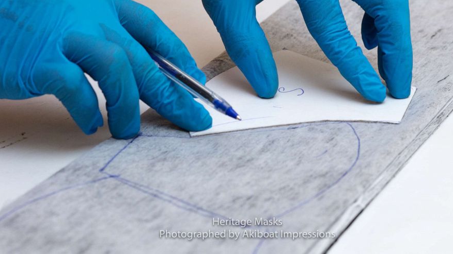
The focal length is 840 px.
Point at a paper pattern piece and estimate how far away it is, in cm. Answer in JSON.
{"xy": [297, 98], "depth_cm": 62.0}
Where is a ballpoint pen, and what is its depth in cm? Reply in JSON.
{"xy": [192, 85], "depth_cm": 57.4}
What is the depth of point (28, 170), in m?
0.57
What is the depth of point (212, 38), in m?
0.74
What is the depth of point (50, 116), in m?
0.63
